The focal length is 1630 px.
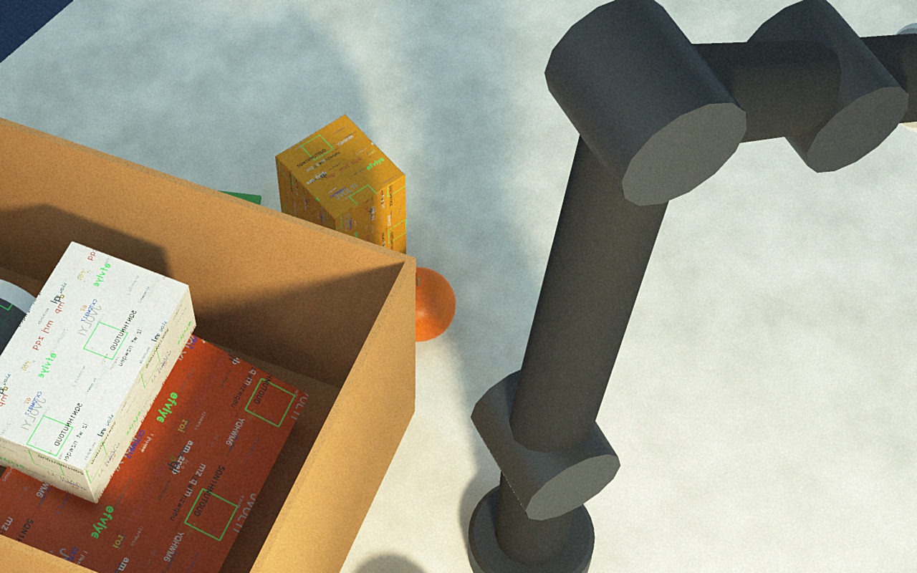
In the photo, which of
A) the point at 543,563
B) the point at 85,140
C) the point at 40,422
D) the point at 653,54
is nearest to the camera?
the point at 653,54

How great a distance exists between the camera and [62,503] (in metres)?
1.180

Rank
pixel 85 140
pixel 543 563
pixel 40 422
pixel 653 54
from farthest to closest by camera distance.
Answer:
1. pixel 85 140
2. pixel 543 563
3. pixel 40 422
4. pixel 653 54

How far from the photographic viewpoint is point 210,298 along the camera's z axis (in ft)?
4.269

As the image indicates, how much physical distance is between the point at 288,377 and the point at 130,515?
0.205 meters

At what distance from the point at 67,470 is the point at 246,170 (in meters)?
0.410

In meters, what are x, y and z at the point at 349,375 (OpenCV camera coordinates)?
(-0.073, 0.060, 1.096)

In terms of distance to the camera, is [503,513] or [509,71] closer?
[503,513]

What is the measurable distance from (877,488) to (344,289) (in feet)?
1.502

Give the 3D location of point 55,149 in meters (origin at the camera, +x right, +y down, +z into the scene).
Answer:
(-0.298, -0.101, 1.207)

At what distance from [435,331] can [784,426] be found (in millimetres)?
295

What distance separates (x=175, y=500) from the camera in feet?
3.958

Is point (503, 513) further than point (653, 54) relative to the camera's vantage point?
Yes

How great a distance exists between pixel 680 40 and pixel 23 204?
2.160 feet

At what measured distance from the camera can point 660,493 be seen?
1298mm

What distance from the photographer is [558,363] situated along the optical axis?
994 millimetres

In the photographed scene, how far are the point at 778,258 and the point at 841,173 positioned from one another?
0.116m

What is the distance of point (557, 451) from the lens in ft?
3.518

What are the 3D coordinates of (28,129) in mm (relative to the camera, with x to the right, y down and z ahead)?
(-317, -116, 1206)

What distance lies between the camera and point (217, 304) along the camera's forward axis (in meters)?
1.304

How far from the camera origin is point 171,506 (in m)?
1.203

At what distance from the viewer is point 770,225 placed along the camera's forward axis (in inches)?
56.92

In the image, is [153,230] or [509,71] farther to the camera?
[509,71]
